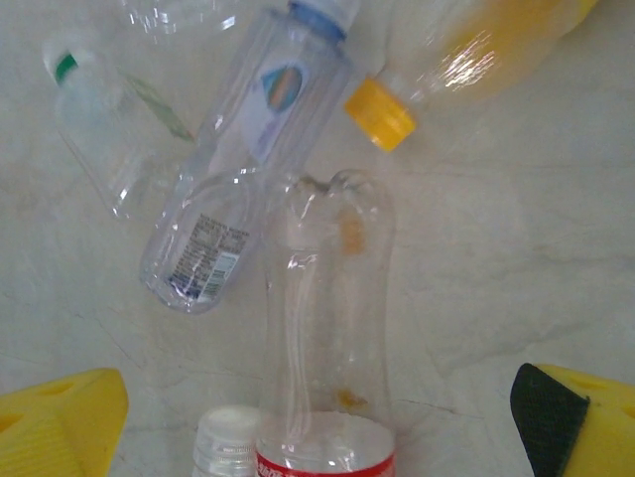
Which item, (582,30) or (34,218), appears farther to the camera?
(34,218)

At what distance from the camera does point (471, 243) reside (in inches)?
7.12

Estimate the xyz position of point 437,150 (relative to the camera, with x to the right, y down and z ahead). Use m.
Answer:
(0.061, -0.044, 0.191)

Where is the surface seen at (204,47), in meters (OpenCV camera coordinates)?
(-0.074, -0.132, 0.266)

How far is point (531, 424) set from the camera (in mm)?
86

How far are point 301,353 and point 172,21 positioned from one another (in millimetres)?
192

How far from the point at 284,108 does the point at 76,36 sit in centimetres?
26.9

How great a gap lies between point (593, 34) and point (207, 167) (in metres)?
0.182

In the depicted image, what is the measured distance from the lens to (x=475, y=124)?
0.183 m

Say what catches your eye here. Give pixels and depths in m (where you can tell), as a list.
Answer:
- blue-cap bottle [249,160]: 0.187 m
- clear red-label bottle [327,328]
- yellow-capped orange bottle [476,60]: 0.156 m

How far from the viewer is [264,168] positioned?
192 millimetres

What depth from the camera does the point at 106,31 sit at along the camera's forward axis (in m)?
0.317

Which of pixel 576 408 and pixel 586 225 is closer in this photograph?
pixel 576 408

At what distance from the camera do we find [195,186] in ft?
0.638

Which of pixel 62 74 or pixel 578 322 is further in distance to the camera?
pixel 62 74

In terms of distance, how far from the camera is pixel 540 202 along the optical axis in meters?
0.169

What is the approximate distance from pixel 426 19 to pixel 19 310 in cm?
39.8

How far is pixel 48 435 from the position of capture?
0.068 meters
